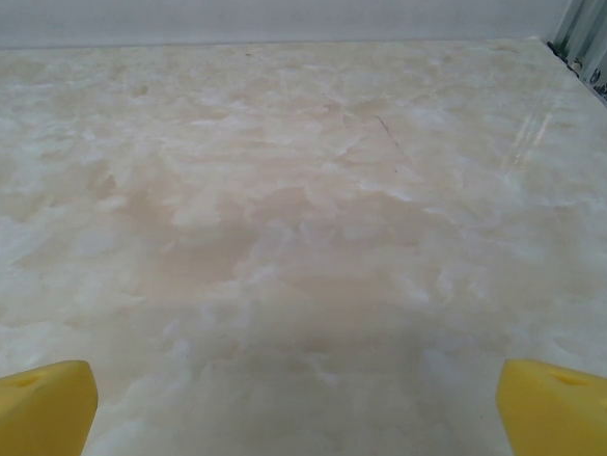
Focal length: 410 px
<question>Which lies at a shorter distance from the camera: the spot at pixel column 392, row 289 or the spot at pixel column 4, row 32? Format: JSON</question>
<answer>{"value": "spot at pixel column 392, row 289"}</answer>
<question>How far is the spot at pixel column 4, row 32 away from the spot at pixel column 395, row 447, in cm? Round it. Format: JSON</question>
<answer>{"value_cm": 51}</answer>
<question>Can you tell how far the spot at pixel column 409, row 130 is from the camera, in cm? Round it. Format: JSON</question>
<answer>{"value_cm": 30}</answer>
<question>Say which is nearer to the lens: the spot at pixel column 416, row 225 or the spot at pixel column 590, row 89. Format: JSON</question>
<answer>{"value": "spot at pixel column 416, row 225"}</answer>
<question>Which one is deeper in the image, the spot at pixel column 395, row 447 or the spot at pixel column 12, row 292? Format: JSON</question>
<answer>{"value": "spot at pixel column 12, row 292"}</answer>
